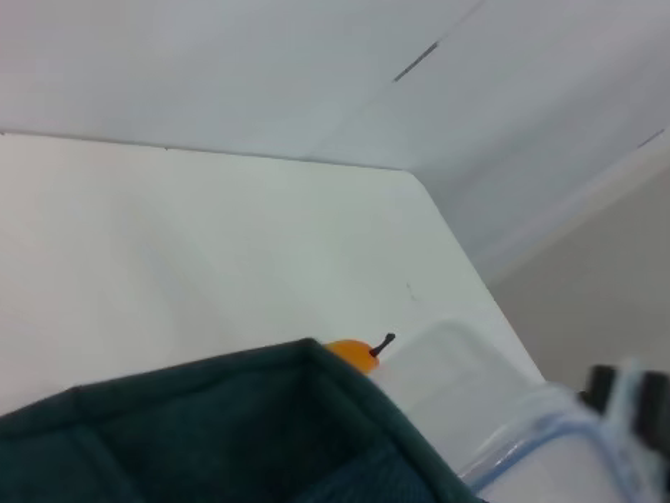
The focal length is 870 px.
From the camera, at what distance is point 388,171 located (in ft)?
2.86

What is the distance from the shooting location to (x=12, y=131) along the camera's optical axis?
493 millimetres

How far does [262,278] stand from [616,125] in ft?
2.16

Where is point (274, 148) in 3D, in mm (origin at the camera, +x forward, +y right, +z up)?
(691, -48, 82)

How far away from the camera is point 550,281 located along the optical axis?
1.58 metres

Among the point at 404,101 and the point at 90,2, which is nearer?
the point at 90,2

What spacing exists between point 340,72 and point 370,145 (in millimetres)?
165

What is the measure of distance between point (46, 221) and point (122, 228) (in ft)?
0.18

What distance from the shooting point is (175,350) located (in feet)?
1.63

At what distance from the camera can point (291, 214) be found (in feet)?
2.24

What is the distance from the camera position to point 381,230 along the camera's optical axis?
78.9 centimetres

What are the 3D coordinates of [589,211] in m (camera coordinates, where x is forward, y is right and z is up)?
(1.497, 0.427, 0.067)

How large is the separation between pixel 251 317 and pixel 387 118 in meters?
0.26

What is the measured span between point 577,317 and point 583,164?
0.44 meters

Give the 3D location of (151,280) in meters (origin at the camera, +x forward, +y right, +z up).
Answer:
(0.514, -0.109, -0.017)

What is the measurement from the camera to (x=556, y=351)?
158.4 cm

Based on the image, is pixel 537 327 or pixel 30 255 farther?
pixel 537 327

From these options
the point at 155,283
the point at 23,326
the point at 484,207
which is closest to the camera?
the point at 23,326

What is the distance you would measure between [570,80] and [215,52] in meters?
0.47

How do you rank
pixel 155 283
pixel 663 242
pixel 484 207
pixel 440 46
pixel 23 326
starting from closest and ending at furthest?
pixel 23 326, pixel 155 283, pixel 440 46, pixel 484 207, pixel 663 242

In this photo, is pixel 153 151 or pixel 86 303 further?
pixel 153 151

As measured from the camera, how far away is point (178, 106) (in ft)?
1.83

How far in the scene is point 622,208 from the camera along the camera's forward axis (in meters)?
1.52
